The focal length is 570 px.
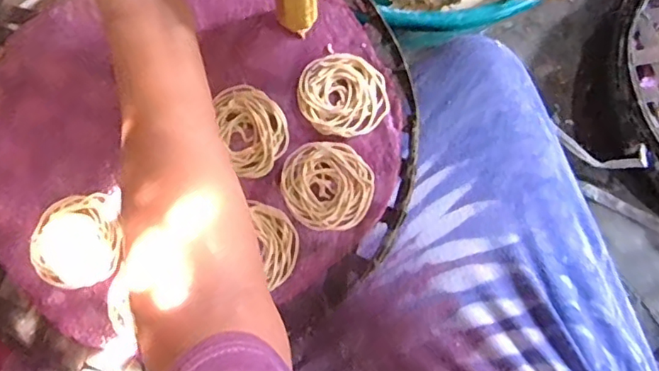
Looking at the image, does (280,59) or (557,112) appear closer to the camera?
(280,59)

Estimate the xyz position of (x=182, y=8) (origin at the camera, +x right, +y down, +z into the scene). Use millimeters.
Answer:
(-104, -125, 404)

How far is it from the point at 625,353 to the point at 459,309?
15.3cm

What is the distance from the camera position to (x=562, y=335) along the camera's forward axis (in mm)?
465

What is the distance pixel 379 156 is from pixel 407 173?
2.7 cm

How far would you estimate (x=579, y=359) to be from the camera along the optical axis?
0.458 metres

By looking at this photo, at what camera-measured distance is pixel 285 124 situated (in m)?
0.474

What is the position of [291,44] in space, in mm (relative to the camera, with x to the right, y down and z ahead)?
(-33, -122, 492)

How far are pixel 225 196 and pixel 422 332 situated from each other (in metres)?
0.211

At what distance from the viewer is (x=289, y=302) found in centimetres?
43.9

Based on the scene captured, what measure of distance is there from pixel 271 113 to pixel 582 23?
21.40 inches

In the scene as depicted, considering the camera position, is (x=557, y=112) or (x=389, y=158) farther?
(x=557, y=112)

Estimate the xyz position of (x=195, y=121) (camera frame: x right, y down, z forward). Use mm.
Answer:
(-87, -42, 372)

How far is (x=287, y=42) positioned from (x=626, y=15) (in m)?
0.464

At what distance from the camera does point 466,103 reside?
538mm

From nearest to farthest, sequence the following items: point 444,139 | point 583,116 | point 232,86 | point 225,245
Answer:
point 225,245 < point 232,86 < point 444,139 < point 583,116

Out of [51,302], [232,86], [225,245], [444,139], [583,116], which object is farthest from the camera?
[583,116]

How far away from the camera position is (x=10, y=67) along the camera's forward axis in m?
0.482

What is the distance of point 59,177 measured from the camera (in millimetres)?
460

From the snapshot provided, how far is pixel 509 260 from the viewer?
489mm

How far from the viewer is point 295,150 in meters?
0.467

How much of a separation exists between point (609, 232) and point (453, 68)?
0.921ft

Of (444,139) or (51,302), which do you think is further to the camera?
(444,139)
